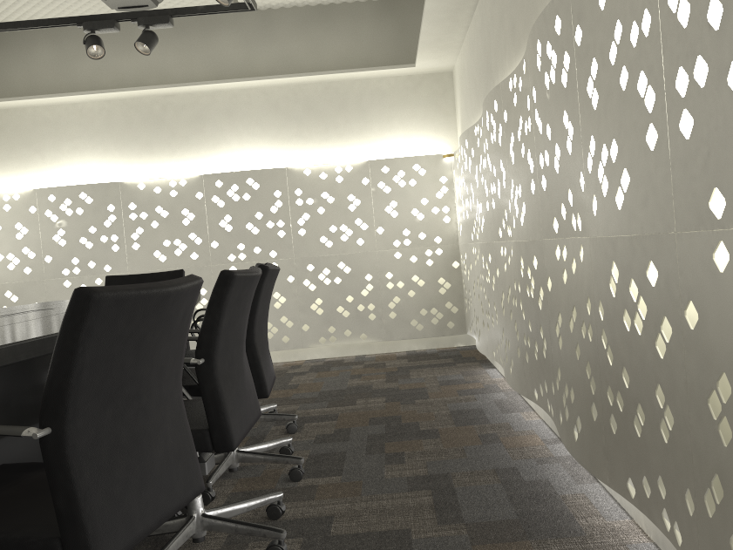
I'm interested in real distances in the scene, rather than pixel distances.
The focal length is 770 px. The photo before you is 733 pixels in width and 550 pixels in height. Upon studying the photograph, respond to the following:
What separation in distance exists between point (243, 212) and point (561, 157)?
144 inches

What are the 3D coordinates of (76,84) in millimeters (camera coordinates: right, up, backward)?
(-2111, 1384, -5713)

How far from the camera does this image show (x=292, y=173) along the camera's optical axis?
556cm

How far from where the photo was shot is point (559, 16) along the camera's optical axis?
2035 mm

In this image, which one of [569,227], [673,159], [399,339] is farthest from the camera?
[399,339]

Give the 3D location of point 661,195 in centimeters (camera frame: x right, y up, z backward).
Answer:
(55, 15, -141)

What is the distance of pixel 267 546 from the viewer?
6.90ft

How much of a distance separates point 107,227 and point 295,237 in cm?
134

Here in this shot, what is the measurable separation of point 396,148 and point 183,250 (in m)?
1.70

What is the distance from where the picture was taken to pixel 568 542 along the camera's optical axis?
6.31ft

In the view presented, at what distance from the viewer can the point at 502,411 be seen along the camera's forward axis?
3436 mm

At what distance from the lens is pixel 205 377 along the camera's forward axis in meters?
1.90

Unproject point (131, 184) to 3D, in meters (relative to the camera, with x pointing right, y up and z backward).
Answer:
(-1.68, 0.65, -5.59)

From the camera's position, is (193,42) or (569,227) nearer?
(569,227)

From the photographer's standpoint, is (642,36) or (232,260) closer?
(642,36)

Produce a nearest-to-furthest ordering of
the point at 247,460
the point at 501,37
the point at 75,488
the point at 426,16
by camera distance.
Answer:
the point at 75,488, the point at 247,460, the point at 501,37, the point at 426,16

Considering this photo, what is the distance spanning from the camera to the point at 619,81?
5.30 ft

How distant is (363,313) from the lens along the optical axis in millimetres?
5579

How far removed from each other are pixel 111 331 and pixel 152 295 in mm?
97

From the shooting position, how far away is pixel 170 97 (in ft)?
18.7

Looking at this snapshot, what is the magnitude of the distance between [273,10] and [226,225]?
5.26 ft

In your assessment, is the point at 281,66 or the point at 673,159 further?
the point at 281,66

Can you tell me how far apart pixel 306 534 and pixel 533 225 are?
126 centimetres
